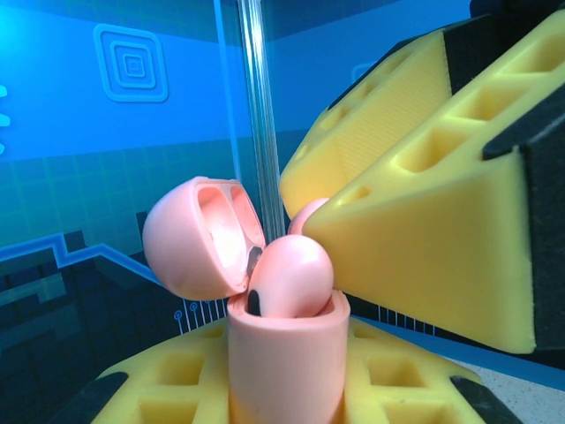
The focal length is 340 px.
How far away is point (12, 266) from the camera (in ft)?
1.467

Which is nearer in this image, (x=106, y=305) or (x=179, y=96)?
(x=106, y=305)

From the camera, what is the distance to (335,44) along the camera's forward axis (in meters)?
0.645

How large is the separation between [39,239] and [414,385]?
543 mm

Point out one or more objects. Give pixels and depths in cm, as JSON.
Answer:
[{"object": "pink charging case", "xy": [287, 362], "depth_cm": 4.9}]

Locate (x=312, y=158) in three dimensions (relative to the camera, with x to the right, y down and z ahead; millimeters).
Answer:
(8, -15, 95)

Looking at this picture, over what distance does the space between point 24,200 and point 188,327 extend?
36.2 cm

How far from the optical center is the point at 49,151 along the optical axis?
1.557 feet

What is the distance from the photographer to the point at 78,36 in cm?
49.5

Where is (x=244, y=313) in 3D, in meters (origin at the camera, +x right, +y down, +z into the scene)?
(-0.006, 0.016, 0.054)

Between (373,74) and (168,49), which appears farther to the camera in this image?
(168,49)

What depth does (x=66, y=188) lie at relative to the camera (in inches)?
19.42

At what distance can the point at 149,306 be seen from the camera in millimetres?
604

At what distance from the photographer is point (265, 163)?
784 mm

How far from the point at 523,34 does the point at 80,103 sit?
1.832ft

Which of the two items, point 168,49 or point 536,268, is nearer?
point 536,268

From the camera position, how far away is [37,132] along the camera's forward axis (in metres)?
0.463

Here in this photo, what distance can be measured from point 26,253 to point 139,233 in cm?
16.1
